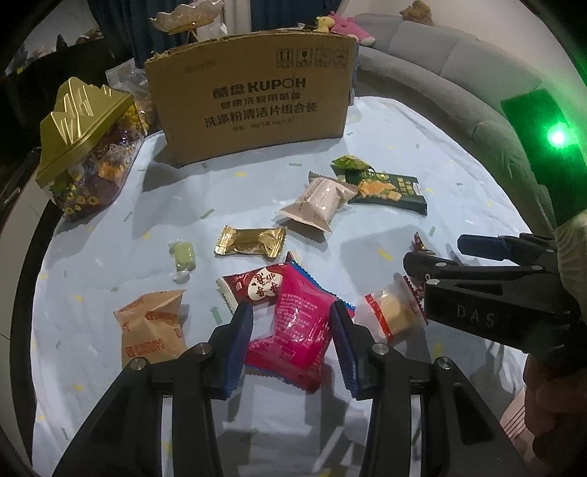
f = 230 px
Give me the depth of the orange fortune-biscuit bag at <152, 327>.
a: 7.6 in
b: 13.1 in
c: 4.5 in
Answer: c
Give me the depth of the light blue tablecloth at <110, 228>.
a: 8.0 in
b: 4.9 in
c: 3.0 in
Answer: a
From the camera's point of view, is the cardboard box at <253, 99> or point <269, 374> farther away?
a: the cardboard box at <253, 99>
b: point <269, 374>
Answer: a
